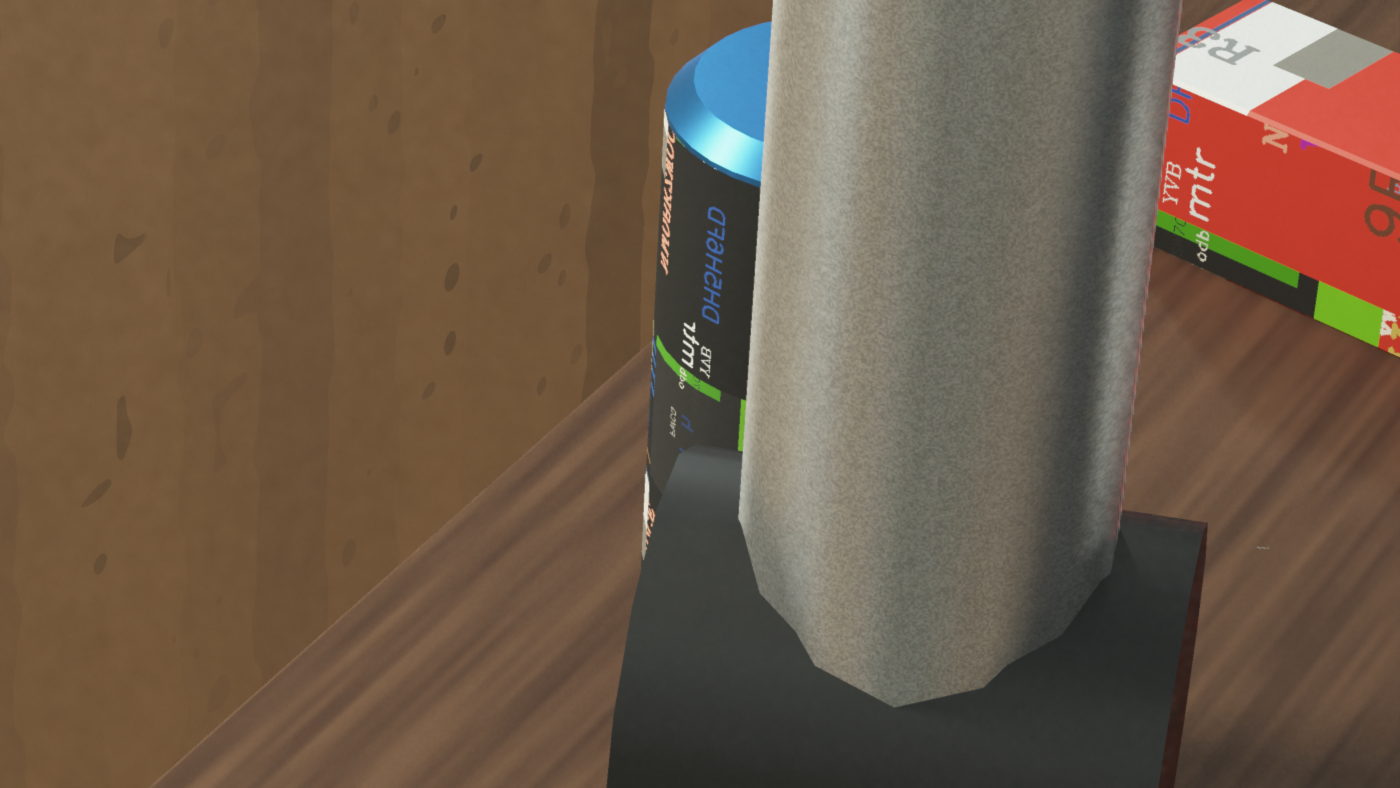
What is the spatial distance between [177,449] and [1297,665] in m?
0.594

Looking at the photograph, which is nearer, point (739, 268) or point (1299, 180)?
point (739, 268)

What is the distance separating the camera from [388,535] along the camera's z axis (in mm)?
1464

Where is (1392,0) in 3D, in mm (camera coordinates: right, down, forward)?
(155, -88, 1010)

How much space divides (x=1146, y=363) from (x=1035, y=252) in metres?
0.328

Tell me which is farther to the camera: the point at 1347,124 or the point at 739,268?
the point at 1347,124

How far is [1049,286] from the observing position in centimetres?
55.1

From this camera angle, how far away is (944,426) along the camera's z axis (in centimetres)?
55.9

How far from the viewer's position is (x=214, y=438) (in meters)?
1.342

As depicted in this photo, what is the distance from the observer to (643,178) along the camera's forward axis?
5.111ft

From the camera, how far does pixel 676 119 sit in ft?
2.206

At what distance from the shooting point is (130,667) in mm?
1338

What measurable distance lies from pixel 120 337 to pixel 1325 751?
58.0cm

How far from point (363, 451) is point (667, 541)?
2.770 ft

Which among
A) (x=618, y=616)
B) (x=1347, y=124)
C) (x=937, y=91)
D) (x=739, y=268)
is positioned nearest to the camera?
(x=937, y=91)

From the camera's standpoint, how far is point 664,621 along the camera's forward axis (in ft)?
1.924

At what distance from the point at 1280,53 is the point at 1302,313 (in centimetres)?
5.3

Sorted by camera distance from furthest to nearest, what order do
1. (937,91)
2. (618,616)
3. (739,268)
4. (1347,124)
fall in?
(1347,124) > (618,616) > (739,268) > (937,91)

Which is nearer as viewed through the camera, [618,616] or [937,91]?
[937,91]

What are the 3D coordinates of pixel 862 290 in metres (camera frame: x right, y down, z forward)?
(0.020, -0.013, 0.553)

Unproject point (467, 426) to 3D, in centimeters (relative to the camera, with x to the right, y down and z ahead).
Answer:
(-7.7, 1.1, 149.2)

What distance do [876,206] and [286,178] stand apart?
80.1cm

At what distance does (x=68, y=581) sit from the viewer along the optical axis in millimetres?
1290
